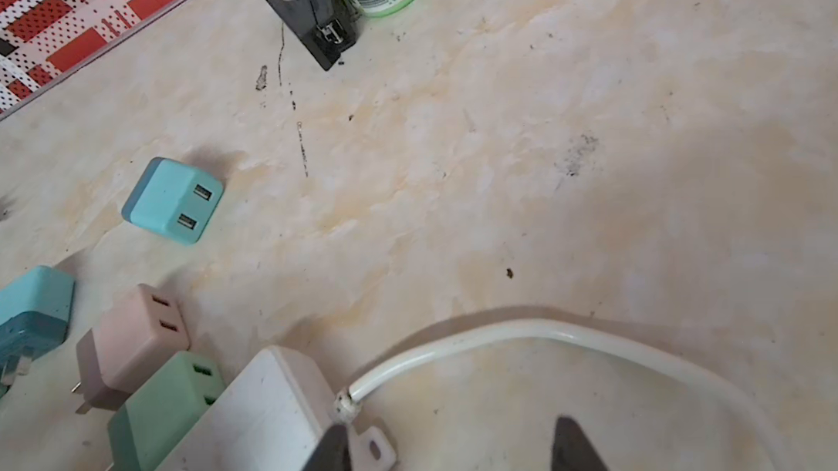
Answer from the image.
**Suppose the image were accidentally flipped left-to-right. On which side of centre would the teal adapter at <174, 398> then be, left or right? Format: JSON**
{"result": "right"}

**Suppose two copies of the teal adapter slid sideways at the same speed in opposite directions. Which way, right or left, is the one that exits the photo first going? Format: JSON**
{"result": "left"}

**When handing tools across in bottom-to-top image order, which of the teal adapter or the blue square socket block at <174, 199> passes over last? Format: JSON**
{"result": "the blue square socket block"}

